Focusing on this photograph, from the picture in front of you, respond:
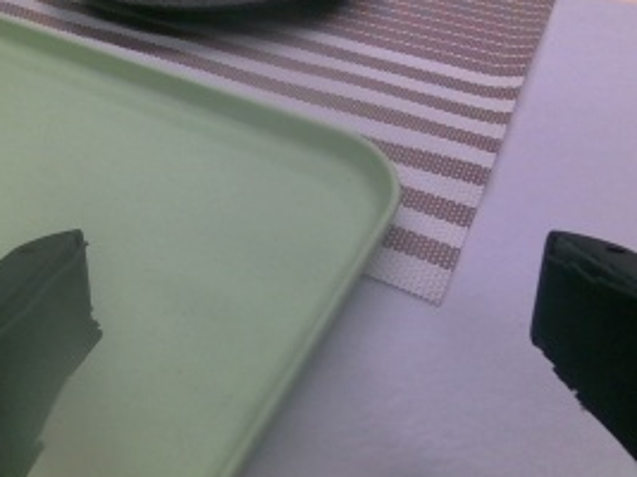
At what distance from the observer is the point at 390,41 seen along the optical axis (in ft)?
0.901

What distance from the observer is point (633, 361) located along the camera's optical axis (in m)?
0.079

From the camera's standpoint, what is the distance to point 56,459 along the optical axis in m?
0.121

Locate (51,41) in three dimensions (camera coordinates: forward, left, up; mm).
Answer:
(242, 133, 98)

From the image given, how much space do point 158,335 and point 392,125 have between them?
0.441 feet

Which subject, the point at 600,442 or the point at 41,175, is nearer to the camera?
the point at 600,442

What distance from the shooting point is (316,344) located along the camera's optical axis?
0.469 feet

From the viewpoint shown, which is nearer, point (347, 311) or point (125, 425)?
point (125, 425)

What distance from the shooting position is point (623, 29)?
30.1cm

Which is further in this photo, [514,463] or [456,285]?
[456,285]

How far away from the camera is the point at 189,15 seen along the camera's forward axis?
0.286 metres

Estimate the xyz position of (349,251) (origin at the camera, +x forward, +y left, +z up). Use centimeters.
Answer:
(17.2, -1.0, -0.4)

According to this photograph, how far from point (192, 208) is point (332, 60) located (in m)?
0.123

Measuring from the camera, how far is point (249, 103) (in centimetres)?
21.3

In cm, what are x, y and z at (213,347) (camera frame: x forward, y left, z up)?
(14.5, 3.0, -3.1)

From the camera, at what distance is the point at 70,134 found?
203 millimetres

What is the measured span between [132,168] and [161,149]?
0.050 ft

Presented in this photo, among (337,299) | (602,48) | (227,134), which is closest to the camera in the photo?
(337,299)

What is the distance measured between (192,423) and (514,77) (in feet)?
0.719

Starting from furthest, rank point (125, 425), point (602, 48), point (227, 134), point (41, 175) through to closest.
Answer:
point (602, 48)
point (227, 134)
point (41, 175)
point (125, 425)

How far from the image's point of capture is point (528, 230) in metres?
0.189

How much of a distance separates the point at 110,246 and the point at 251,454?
0.081m

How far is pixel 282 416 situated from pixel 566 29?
272mm
